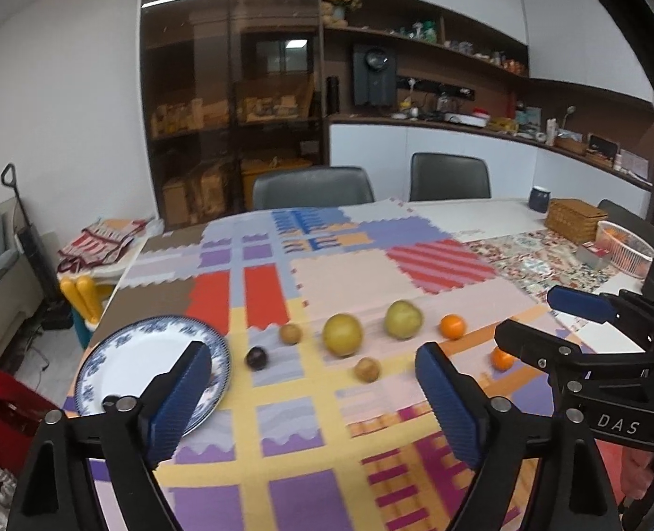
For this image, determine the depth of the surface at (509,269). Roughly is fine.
0.5 meters
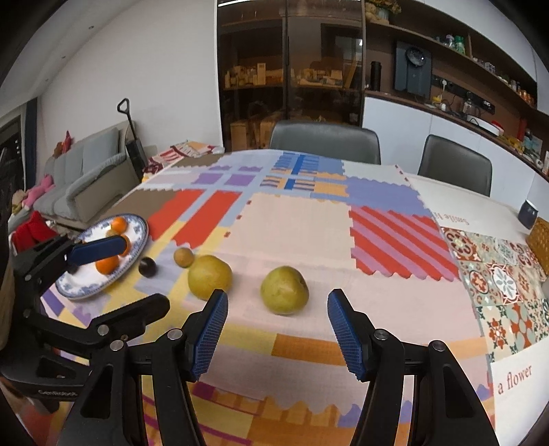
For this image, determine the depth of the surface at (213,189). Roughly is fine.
0.4 meters
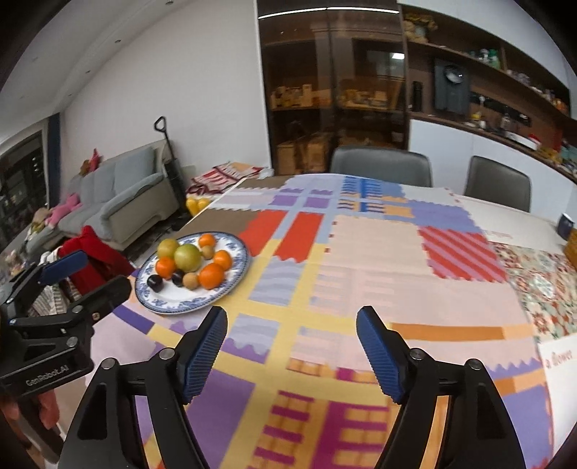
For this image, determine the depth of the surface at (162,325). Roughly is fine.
0.3 meters
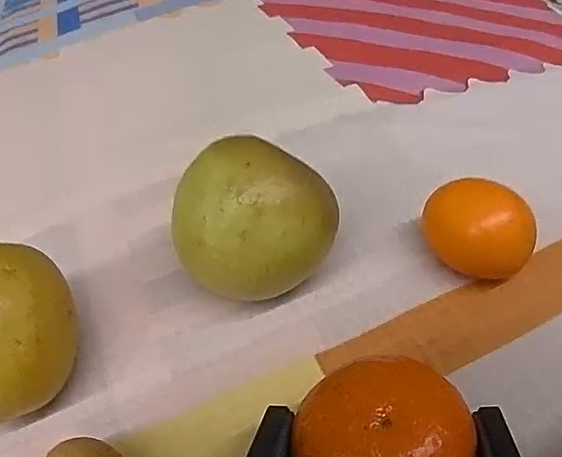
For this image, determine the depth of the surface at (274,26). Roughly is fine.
0.3 meters
